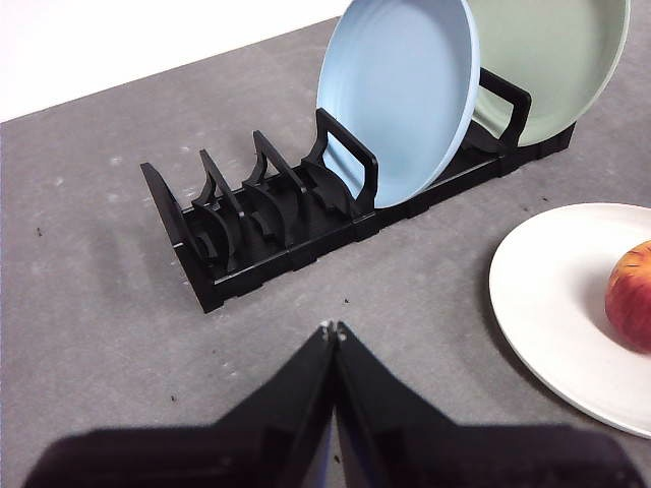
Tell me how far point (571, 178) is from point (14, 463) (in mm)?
512

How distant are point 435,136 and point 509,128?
117mm

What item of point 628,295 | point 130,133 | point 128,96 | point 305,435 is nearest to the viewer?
point 305,435

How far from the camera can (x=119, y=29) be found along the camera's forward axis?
64.8 cm

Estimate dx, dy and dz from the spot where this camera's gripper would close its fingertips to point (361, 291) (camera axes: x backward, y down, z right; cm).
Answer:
(-24.8, 1.2, 2.3)

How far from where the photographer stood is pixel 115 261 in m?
0.429

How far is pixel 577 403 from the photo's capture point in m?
0.282

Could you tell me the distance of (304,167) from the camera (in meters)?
0.473

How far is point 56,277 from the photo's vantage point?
0.421 m

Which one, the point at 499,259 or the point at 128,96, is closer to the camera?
the point at 499,259

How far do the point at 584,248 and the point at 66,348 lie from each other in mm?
423

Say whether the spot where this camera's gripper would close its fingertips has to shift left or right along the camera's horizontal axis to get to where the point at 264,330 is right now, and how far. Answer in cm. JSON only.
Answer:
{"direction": "left", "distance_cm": 5.3}

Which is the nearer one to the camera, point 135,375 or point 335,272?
point 135,375

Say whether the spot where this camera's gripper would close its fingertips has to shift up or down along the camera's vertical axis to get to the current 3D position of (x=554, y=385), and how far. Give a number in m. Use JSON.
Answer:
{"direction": "down", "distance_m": 0.062}

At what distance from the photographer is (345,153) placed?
457 millimetres

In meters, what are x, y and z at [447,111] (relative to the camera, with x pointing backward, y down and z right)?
(-0.361, -0.104, 0.089)

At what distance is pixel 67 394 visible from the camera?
1.104 feet

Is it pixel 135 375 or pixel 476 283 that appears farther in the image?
pixel 476 283

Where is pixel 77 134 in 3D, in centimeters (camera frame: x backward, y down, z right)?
(-59.6, -14.1, -32.8)

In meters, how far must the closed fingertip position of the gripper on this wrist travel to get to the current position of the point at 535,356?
0.231

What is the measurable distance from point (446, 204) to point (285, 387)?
0.378 metres

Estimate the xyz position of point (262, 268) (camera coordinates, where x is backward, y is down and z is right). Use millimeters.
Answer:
(-388, 20, -59)

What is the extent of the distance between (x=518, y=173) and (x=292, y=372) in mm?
429

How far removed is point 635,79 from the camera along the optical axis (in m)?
0.566

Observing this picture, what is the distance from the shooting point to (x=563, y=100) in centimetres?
42.0

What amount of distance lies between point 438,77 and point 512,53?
143 mm

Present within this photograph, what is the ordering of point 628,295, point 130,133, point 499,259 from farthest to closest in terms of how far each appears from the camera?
1. point 130,133
2. point 499,259
3. point 628,295
